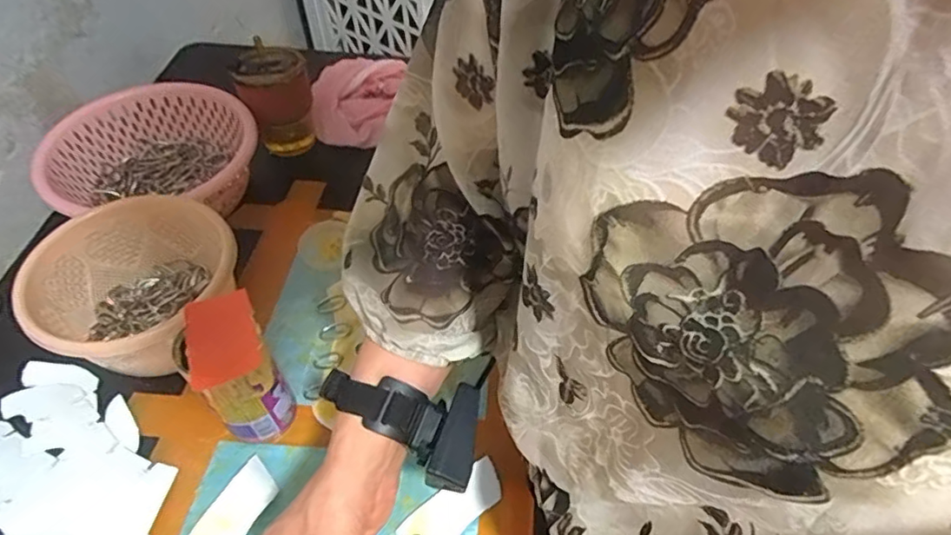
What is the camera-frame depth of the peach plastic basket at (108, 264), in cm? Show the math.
Edges: (12, 286), (236, 286)
Physical size across the view: about 21.1 cm
Apparent size = 236 - 12 = 224 px
Focal length: about 560 px
Depth = focal length * physical size / apparent size = 560 * 21.1 / 224 = 52.8 cm
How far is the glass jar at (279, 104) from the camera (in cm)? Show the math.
Edges: (256, 37), (284, 157)
Physical size across the view: about 15.4 cm
Apparent size = sqrt((284 - 256)^2 + (157 - 37)^2) = 123 px
Depth = focal length * physical size / apparent size = 560 * 15.4 / 123 = 70.1 cm
